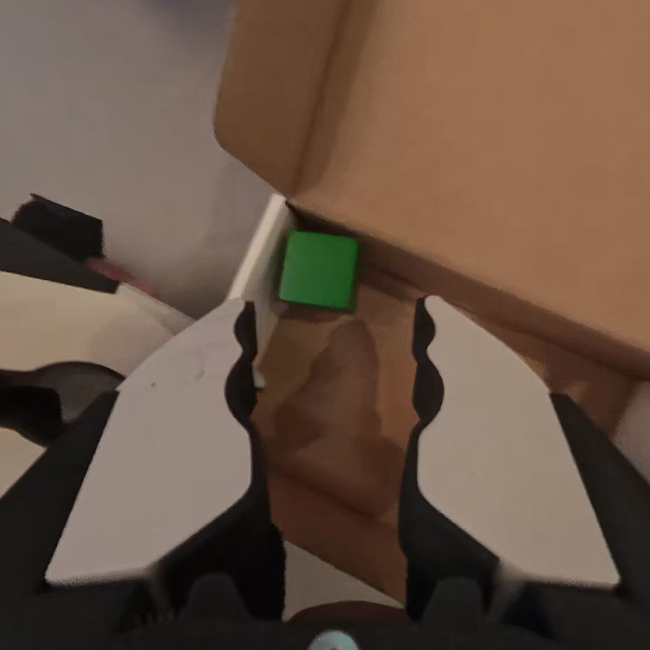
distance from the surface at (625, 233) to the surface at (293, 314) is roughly 130mm
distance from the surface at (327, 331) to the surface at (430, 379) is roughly 113mm
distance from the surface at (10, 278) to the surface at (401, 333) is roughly 141mm
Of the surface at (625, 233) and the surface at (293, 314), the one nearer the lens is the surface at (625, 233).
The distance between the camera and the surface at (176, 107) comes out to 229mm.
